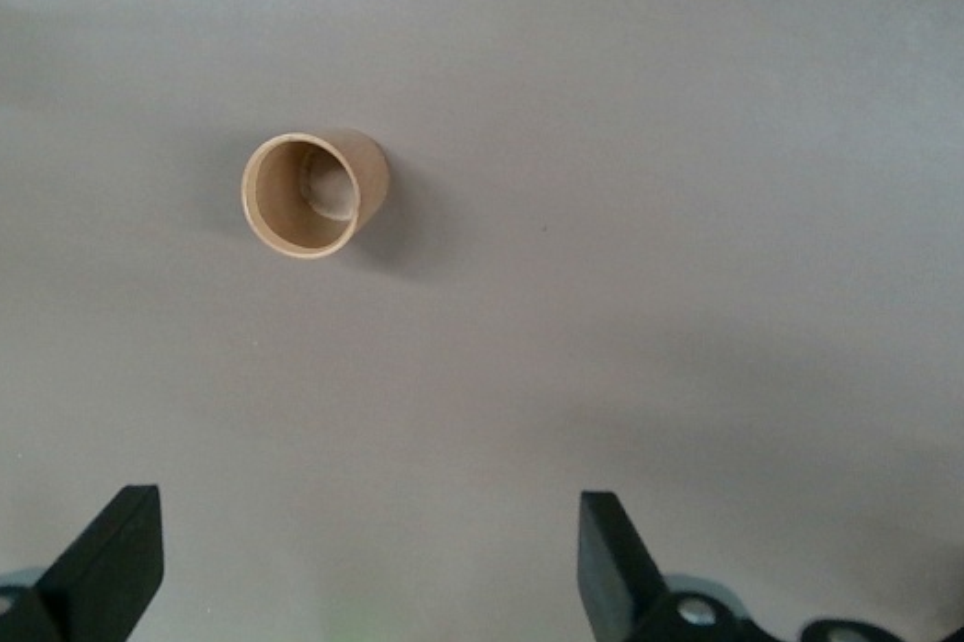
What is the forward (approach-axis) distance from the jaw tips to the tan cup?
=> 42.2 centimeters
If I wanted my jaws lined up with the tan cup, how far would I slide sideways?
=> Left by 7.3 centimeters
What's the vertical misalignment between the gripper heading and the tan cup, seen in the wrist cam?
=> Up by 5.9 centimeters
